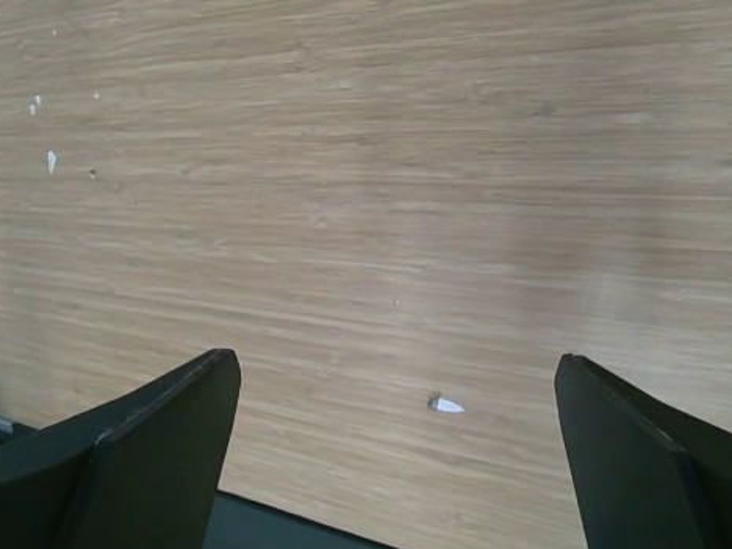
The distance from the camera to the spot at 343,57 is 13 in.
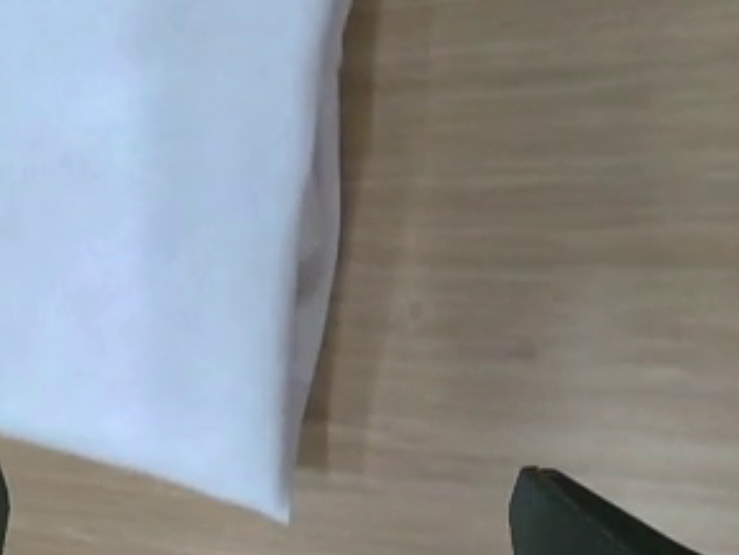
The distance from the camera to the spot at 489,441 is 12 in.
